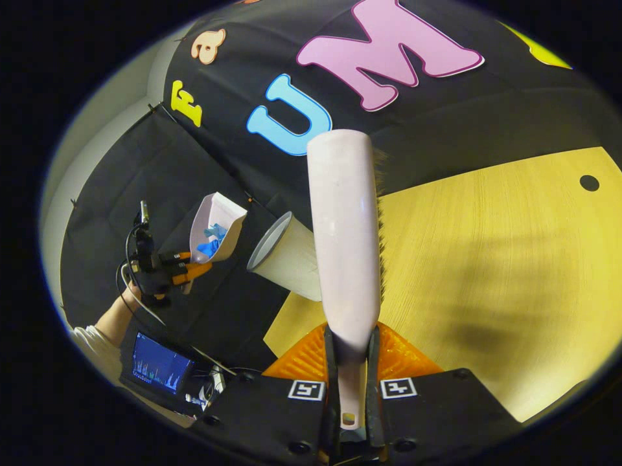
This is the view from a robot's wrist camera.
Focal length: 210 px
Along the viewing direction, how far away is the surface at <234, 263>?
About 91.6cm.
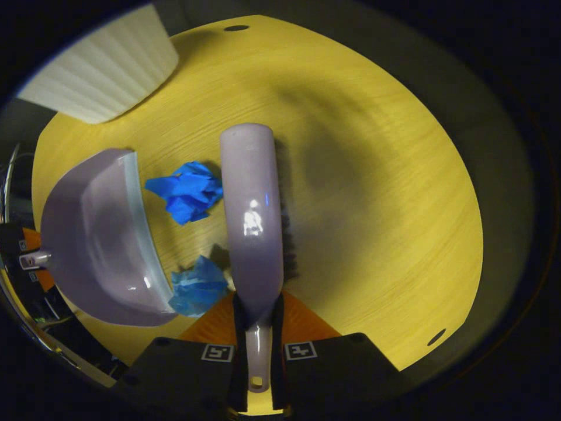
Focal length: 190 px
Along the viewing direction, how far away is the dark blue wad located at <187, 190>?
About 12.7cm.
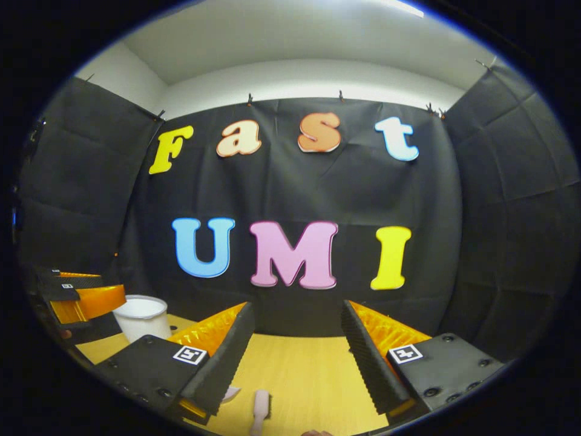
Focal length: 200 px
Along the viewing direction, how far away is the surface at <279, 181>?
About 70.2cm.
